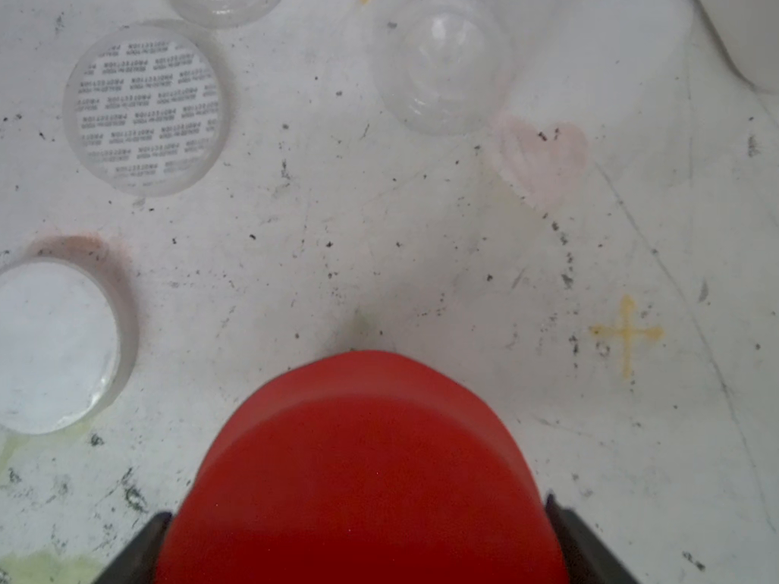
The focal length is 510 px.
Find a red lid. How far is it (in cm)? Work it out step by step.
Position in the image: (364, 547)
Edge pixels: (177, 513), (544, 513)
Apparent span = 544 - 177 = 367 px
Physical span: about 5.5 cm
Distance from the camera = focal length * physical span / apparent span = 510 * 5.5 / 367 = 7.6 cm
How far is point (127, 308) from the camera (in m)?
0.18
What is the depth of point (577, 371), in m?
0.18
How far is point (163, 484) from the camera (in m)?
0.17
